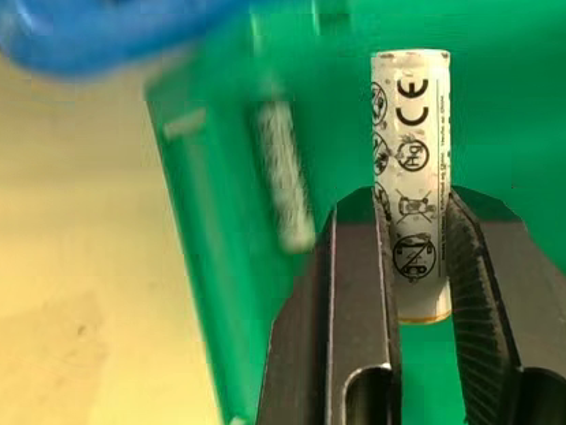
Input: Is it pixel column 66, row 272 or the battery at column 412, row 181 that's closer to the camera?
Output: The battery at column 412, row 181.
Input: How distant is pixel column 68, row 26 from the battery at column 412, row 181? Give it in mm.
Output: 86 millimeters.
Input: From this vantage point, how far off is pixel column 418, row 200? Give it in mm.
Output: 92 millimeters.
Input: Say which is nearer to the lens: pixel column 115, row 237 or pixel column 394, row 182.
Output: Pixel column 394, row 182.
Input: Given 100 millimeters, is pixel column 333, row 257 nearer the camera than that? True or false?
Output: True.
Input: What is the depth separation between pixel column 317, row 246 and pixel column 68, row 26, the farther of the two? Give it in mm.
Output: 45 millimeters.
